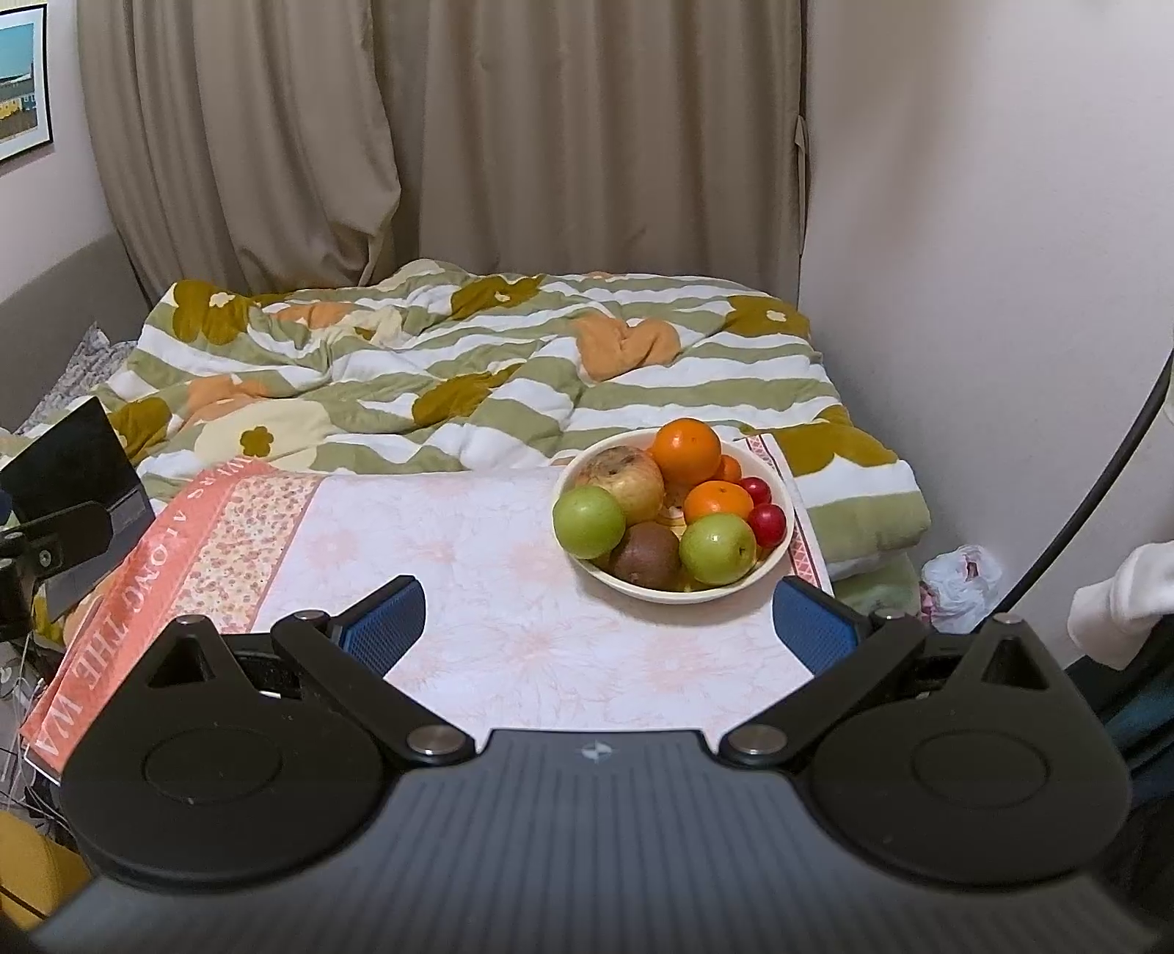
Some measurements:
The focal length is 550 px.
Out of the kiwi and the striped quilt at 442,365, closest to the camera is the kiwi.
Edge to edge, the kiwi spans 4.7 centimetres.
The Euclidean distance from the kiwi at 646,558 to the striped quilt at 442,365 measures 78.7 centimetres.
